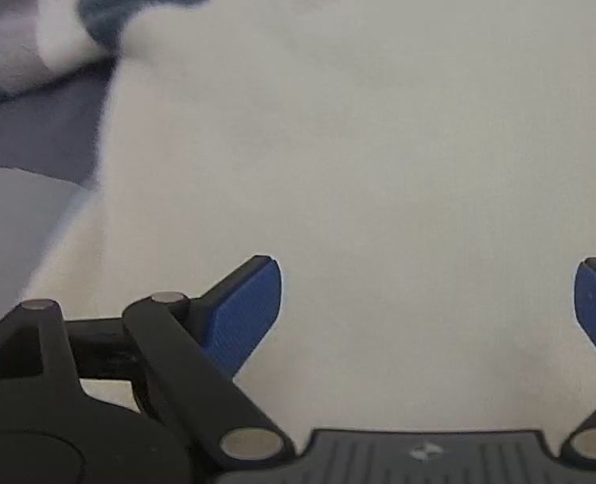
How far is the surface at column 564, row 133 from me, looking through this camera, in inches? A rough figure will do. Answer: 10 in
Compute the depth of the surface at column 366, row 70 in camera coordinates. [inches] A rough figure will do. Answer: 12 in
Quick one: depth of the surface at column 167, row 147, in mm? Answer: 268 mm
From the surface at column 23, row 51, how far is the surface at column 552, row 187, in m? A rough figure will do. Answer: 0.31 m
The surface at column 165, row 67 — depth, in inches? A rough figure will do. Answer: 12 in
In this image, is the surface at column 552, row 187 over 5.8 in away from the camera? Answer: Yes
